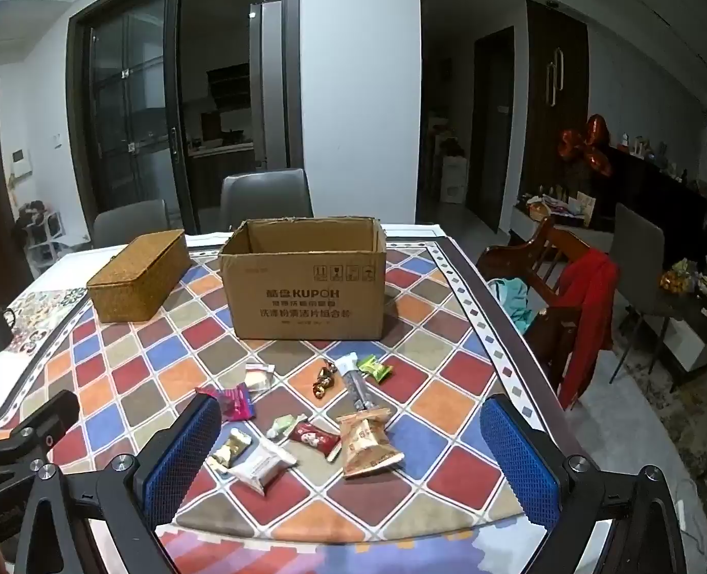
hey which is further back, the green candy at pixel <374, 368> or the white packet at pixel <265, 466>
The green candy is farther.
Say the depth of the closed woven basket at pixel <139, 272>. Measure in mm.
Maybe 505 mm.
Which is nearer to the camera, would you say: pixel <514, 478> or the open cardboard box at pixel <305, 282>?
Pixel <514, 478> is closest.
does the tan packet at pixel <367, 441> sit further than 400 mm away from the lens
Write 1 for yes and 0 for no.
0
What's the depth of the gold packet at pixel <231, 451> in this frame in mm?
Somewhere near 306 mm.
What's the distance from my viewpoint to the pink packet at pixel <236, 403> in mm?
It's about 354 mm away.
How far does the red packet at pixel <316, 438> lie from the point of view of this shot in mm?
It's about 317 mm away.
